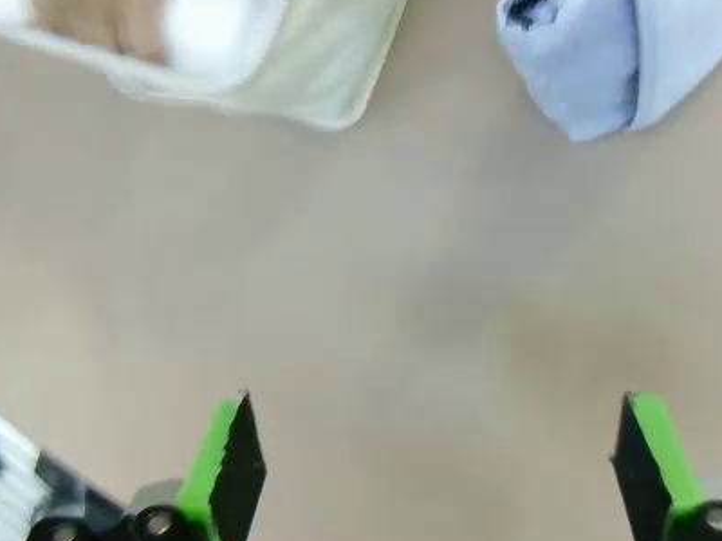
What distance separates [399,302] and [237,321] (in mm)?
117

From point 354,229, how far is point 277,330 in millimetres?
88

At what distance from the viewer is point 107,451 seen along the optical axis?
49.8 cm

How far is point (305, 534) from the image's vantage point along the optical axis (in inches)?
17.84

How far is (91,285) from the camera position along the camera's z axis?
1.591 feet

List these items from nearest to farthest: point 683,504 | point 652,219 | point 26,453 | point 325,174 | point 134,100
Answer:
1. point 683,504
2. point 652,219
3. point 325,174
4. point 134,100
5. point 26,453

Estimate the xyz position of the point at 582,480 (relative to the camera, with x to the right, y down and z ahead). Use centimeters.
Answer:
(14.0, 13.8, 39.3)

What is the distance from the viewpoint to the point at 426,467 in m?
0.422

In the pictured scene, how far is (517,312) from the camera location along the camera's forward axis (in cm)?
39.5

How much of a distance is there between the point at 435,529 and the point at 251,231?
0.239m

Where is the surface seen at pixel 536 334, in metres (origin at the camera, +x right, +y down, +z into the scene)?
(0.108, 0.040, 0.393)

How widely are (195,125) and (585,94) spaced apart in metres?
0.277

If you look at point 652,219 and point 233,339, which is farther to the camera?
point 233,339

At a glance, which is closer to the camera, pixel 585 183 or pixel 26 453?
pixel 585 183

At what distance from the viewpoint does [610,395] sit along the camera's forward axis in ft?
1.258

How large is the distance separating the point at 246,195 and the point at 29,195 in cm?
20.8

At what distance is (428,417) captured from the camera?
418mm

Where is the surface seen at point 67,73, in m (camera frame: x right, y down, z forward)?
(-0.240, -0.155, 0.477)

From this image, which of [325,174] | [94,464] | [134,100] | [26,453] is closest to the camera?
[325,174]

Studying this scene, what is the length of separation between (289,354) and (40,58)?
323 mm

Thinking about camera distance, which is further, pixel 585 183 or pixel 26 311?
pixel 26 311

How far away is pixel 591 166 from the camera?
37.4 centimetres

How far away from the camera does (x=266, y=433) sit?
1.486ft
